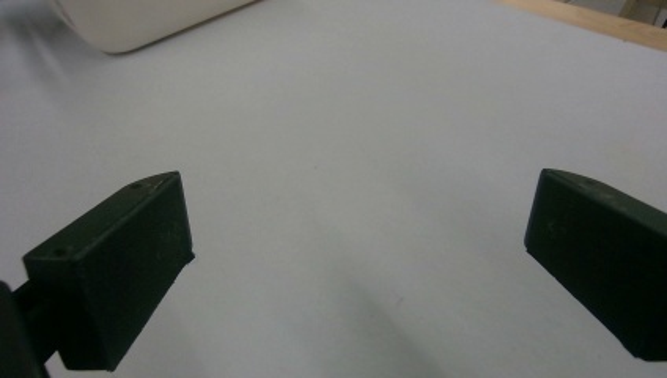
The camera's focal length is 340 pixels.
The bin at x=142, y=19 and pixel x=585, y=87 are 0.396 meters apart.
Of pixel x=263, y=333 and the bin at x=142, y=19, the camera is closer to pixel x=263, y=333.
From the lens, pixel x=165, y=30 is about 0.349 meters away.
Of pixel x=428, y=159 and pixel x=77, y=68, nearest the camera position is pixel x=428, y=159.
